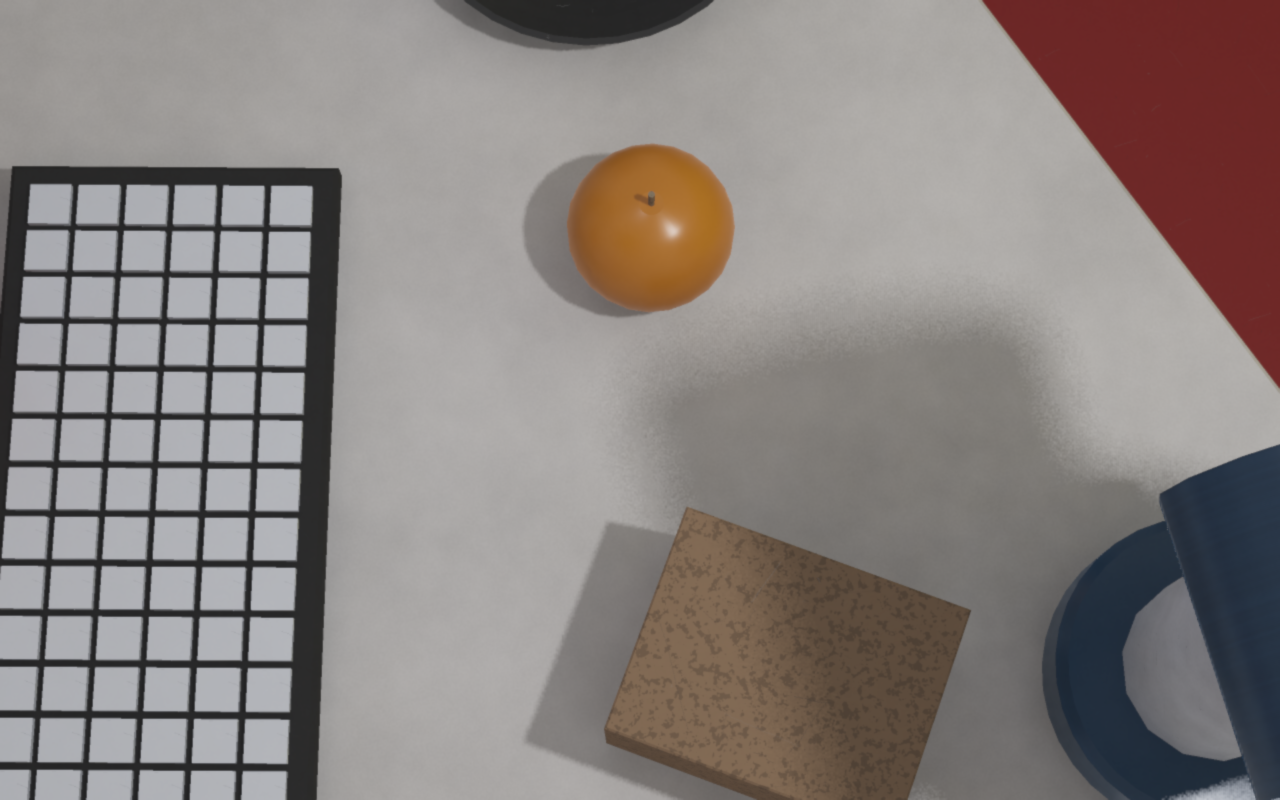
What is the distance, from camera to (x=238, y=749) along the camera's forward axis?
801 mm

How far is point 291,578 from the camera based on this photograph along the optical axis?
32.01 inches

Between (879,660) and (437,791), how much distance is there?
17.8 cm

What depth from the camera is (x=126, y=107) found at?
876 mm

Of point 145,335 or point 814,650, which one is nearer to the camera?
point 814,650

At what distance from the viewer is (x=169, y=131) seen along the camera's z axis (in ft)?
2.865

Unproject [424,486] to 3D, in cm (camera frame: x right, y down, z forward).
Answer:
(-8.4, 3.4, 83.9)

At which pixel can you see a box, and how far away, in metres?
(784, 670), 0.758 metres

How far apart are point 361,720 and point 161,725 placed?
0.243 feet

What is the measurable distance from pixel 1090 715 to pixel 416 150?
0.345 meters

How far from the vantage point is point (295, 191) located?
2.787ft

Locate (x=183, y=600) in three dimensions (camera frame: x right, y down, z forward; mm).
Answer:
(-172, 75, 811)

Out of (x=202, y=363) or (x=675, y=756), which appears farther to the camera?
(x=202, y=363)

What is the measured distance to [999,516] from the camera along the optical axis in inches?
32.93

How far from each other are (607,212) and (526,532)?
12.9cm

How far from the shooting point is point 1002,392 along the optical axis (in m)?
0.848

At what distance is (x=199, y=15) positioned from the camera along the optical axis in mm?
885

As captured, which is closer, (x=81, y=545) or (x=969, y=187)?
(x=81, y=545)
